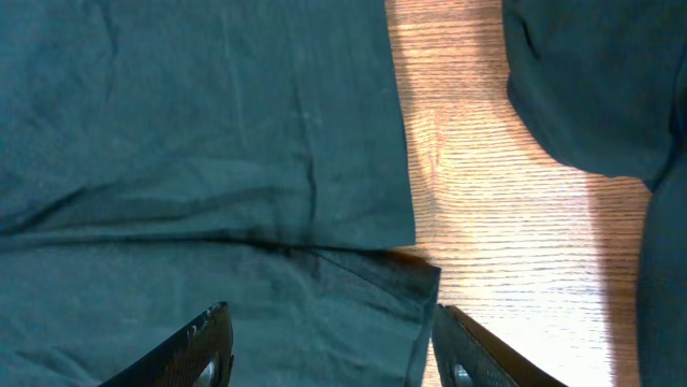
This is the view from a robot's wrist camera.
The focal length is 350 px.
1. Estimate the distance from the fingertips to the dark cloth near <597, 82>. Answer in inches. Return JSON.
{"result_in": 6}
